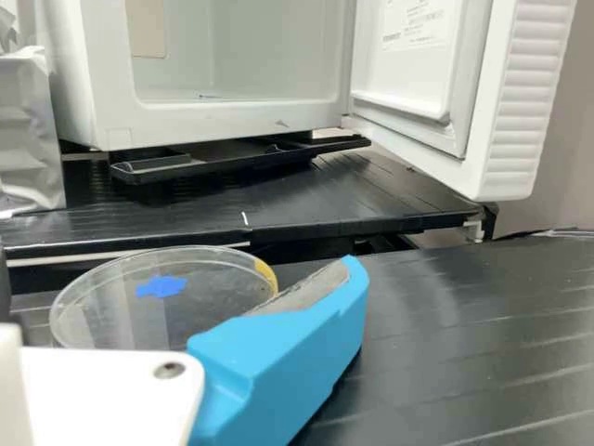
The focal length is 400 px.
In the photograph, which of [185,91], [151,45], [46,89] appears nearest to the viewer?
[46,89]

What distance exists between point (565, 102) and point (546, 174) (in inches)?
2.26

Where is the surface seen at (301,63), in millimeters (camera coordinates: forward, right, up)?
(546, 2, 214)

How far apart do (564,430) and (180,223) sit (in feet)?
0.83

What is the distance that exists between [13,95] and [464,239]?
1.195 ft

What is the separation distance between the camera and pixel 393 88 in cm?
36.6

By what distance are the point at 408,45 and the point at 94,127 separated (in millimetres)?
261

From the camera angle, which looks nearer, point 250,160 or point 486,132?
point 486,132

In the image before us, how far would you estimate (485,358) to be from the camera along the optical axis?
15.8 centimetres

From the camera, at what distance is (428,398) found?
13.9 cm

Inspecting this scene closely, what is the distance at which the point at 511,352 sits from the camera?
161 mm

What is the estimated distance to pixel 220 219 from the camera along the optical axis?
0.31 metres

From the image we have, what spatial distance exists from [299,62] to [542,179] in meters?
0.34

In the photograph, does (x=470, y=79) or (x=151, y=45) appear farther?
(x=151, y=45)

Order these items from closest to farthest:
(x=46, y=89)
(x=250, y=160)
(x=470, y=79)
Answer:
1. (x=470, y=79)
2. (x=46, y=89)
3. (x=250, y=160)

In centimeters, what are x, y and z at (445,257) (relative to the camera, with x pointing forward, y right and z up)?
(23.9, 8.5, -2.1)

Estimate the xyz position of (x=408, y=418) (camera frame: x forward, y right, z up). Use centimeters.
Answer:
(13.1, 3.5, -6.3)

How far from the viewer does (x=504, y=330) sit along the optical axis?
174 mm

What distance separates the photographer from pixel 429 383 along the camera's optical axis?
5.71 inches

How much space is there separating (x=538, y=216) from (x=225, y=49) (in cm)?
50.8

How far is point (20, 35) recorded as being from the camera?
365 mm

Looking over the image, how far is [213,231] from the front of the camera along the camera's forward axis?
0.29 metres

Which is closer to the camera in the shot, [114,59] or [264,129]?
[114,59]
